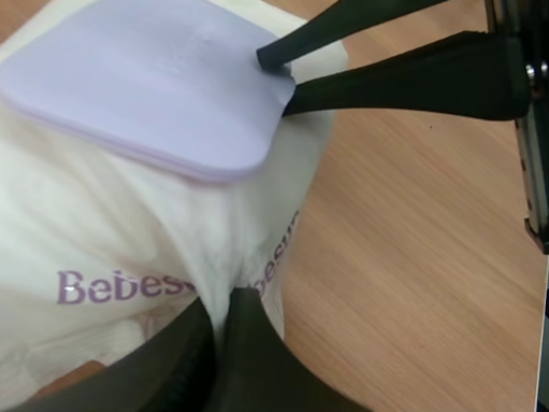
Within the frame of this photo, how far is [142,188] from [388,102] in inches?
3.01

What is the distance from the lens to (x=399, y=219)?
25.1cm

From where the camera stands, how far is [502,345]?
9.21 inches

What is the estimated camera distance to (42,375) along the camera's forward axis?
0.139 m

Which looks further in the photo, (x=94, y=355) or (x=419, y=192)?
(x=419, y=192)

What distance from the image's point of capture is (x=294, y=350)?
179 mm

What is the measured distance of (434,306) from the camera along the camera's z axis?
227 millimetres

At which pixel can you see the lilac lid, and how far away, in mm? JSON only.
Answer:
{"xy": [143, 80], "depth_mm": 124}

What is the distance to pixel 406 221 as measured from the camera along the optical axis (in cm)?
25.3

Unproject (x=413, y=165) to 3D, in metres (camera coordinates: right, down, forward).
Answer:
(0.095, -0.028, 0.285)

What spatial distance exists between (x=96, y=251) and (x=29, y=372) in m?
0.047

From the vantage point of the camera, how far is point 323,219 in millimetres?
224

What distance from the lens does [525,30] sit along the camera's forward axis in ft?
0.338

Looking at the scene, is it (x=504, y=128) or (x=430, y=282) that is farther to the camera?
(x=504, y=128)

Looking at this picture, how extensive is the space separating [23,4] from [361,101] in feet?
0.618

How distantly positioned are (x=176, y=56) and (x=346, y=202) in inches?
5.34

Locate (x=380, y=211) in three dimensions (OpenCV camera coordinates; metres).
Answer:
(0.063, 0.003, 0.247)

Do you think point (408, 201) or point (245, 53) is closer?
point (245, 53)
